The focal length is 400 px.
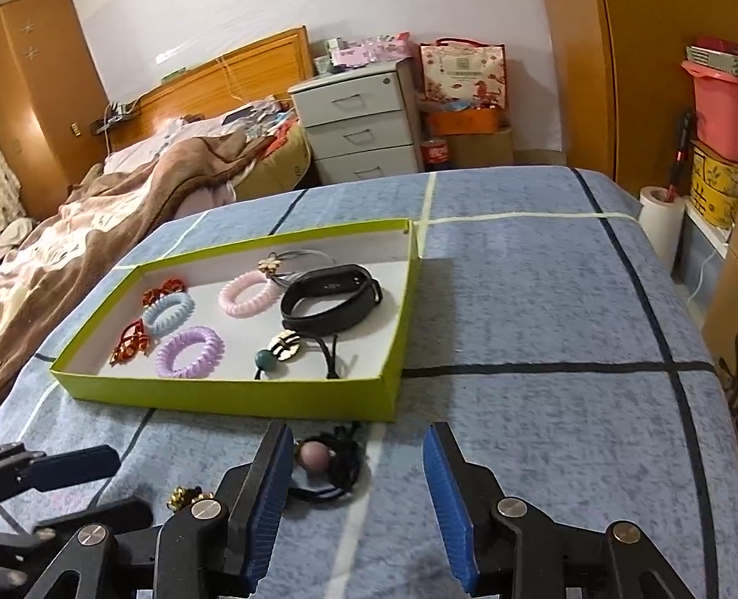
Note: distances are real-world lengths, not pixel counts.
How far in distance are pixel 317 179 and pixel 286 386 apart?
140.9cm

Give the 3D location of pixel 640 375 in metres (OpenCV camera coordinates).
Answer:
(0.139, 0.035, 0.164)

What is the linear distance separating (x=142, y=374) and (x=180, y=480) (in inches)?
4.40

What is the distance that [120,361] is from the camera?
0.905ft

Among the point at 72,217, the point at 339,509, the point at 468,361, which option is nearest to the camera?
the point at 339,509

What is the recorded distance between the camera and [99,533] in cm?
5.8

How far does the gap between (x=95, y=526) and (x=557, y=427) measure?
0.175 metres

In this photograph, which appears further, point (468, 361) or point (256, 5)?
point (256, 5)

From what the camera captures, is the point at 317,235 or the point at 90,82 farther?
the point at 90,82

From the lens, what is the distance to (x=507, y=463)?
5.90 inches

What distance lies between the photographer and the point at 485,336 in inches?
8.38

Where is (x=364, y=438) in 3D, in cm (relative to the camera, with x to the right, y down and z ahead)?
(-0.2, 6.6, 17.9)

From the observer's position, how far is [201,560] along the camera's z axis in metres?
0.056

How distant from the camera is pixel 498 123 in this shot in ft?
4.717

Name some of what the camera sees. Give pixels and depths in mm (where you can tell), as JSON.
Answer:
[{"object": "pink-bead black tie", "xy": [323, 465]}, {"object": "brown blanket", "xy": [57, 263]}, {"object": "lime-green tray", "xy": [230, 395], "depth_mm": 190}]

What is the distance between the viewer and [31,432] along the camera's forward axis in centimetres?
23.0

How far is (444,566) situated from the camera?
122 millimetres

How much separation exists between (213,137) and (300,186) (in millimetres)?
396
